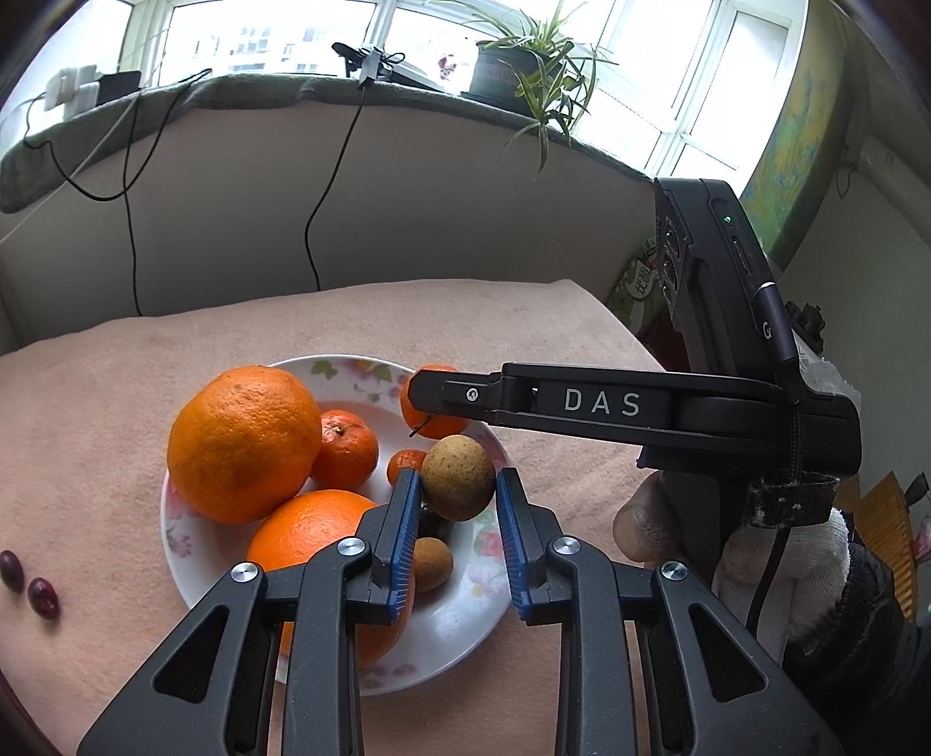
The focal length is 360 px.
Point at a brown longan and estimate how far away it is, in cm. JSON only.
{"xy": [458, 477], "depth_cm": 11.7}
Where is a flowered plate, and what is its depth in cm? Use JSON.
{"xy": [465, 605], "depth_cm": 13.5}
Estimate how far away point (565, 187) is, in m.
0.50
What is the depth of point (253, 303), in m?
0.26
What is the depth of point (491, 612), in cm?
12.9
